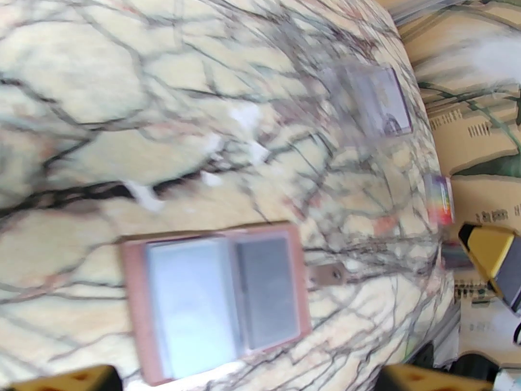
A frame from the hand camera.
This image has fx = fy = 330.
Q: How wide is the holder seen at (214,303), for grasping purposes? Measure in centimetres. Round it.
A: I'd estimate 10 cm.
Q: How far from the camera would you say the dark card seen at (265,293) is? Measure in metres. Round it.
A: 0.26 m from the camera.
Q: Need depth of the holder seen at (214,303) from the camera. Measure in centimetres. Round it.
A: Around 23 cm.
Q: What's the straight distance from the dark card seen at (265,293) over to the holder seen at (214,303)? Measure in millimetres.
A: My estimate is 47 mm.
